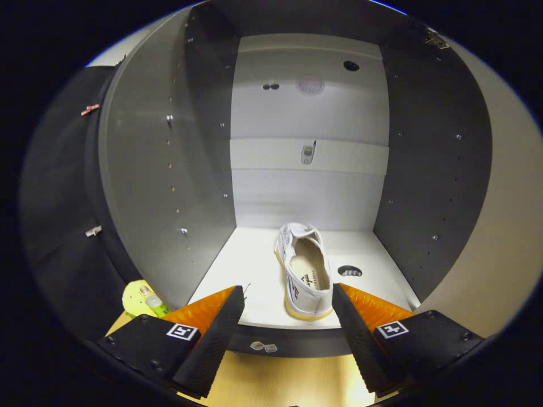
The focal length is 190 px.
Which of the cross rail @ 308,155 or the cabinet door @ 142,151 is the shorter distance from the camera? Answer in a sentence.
The closer one is the cabinet door.
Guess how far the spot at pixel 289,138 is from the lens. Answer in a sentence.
I'd say 14.1 inches.
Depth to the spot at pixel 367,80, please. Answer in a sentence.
That's 10.9 inches.
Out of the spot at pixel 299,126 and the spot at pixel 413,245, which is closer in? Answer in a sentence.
Pretty sure it's the spot at pixel 413,245.
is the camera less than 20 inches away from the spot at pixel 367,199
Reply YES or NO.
YES
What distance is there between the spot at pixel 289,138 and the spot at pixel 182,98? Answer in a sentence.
I get 9.3 inches.
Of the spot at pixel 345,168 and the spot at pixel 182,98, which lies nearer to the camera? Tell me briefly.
Should be the spot at pixel 182,98.
